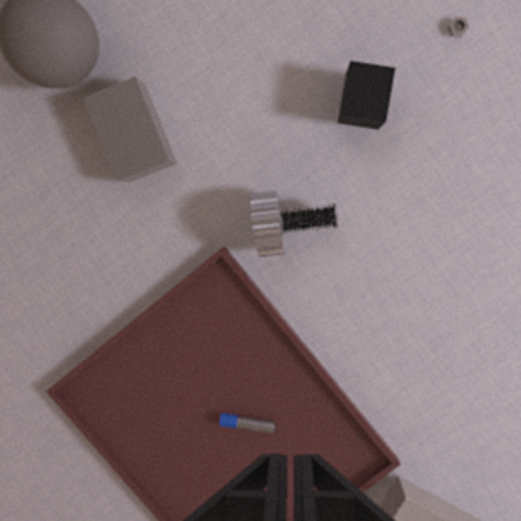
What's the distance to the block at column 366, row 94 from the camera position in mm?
Approx. 376 mm

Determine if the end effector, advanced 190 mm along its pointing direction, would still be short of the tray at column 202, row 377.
Yes

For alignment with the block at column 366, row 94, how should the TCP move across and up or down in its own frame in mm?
Right: 52 mm and up: 114 mm

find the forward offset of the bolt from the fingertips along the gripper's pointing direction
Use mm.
Approx. 293 mm

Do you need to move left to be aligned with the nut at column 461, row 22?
No

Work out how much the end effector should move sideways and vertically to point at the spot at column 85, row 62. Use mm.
Left: 145 mm and up: 136 mm

